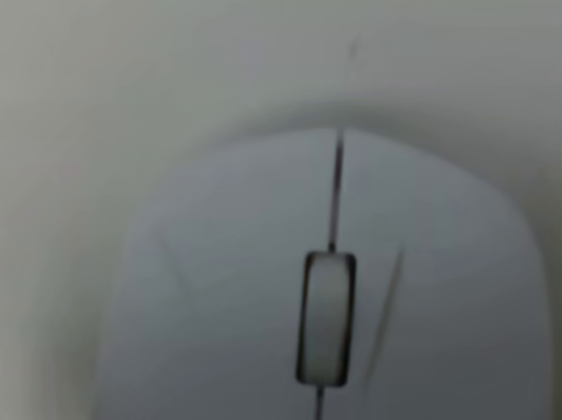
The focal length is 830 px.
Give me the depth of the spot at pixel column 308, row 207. 10.2 centimetres.
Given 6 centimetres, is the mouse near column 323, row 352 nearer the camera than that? No.
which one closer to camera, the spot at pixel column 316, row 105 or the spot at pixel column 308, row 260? The spot at pixel column 308, row 260.
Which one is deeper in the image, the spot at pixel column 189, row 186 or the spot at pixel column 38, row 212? The spot at pixel column 38, row 212.
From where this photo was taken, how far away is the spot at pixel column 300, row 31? 12.0 centimetres.
